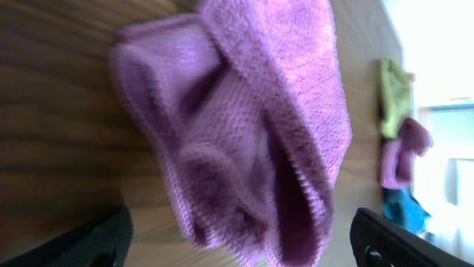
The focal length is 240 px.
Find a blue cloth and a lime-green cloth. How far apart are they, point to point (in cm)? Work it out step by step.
Blue cloth: pixel (404, 211), depth: about 46.9 cm
Lime-green cloth: pixel (395, 81), depth: about 50.7 cm
Gap across the image: about 26.5 cm
Depth gap = 50.7 - 46.9 = 3.8 cm
Distance = sqrt(gap across the image^2 + depth gap^2) = sqrt(26.5^2 + 3.8^2) = 26.8 cm
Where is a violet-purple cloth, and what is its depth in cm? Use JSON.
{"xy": [226, 70], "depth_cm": 8.9}
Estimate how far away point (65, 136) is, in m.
0.084
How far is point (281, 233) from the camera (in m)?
0.102
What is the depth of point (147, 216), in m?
0.107
